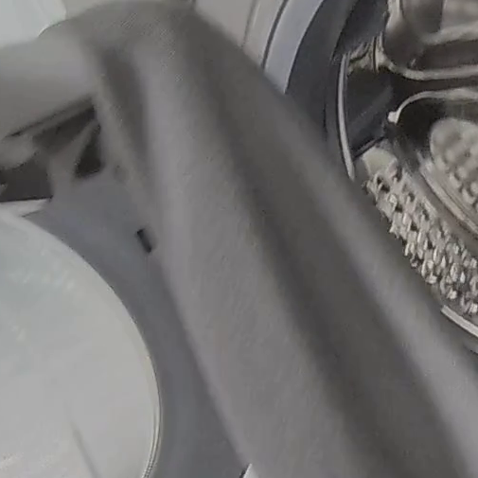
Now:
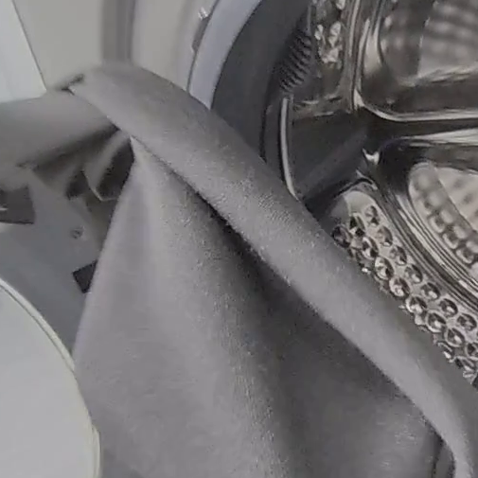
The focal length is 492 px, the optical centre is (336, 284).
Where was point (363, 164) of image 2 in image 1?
[385, 121]
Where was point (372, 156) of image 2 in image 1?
[393, 113]
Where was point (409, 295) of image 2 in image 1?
[434, 250]
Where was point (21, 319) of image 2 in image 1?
[80, 284]
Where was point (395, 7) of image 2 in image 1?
out of view
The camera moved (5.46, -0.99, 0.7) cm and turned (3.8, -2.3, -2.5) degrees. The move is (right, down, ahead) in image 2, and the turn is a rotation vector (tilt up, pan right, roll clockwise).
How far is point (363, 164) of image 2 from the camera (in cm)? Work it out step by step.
Same point in image 1: (385, 121)
Lens distortion: small
With the camera's turn undone = (385, 121) rotated by (-3.8, 2.3, 2.5) degrees = (410, 158)
Parallax in x = 410 − 363 = 47 px
Pixels from centre = 410 − 336 = 74 px
Depth = (focal length × move right − pixels from centre × move ahead) ÷ parallax = (492 × 5.46 − 74 × 0.7) ÷ 47 = (2686.32 − 51.8) ÷ 47 = 2634.52 ÷ 47 = 56.1 cm
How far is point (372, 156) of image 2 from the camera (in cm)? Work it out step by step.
Same point in image 1: (393, 113)
Lens distortion: too large to triangulate
Depth by eye ≈ 54.9 cm
